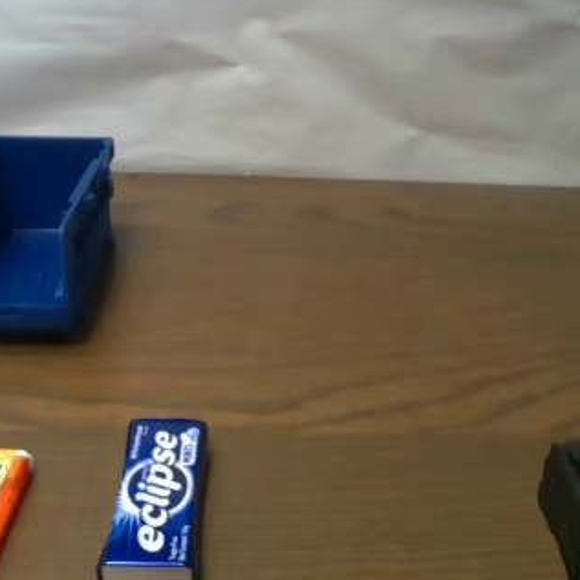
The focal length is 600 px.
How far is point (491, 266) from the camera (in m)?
0.489
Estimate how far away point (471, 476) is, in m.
0.304
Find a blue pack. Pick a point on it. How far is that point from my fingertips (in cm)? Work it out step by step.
Where the fingertips would meet: at (271, 440), depth: about 9.9 cm
Blue pack: at (152, 542), depth: about 23.7 cm
Forward = object depth - fingertip depth = 23.7 - 9.9 = 13.8 cm
Right of the fingertips: about -4.6 cm
Down from the fingertips: about 8.3 cm
Straight-line distance = sqrt(forward^2 + right^2 + down^2) = sqrt(13.8^2 + (-4.6)^2 + 8.3^2) = 16.7 cm
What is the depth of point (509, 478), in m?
0.304
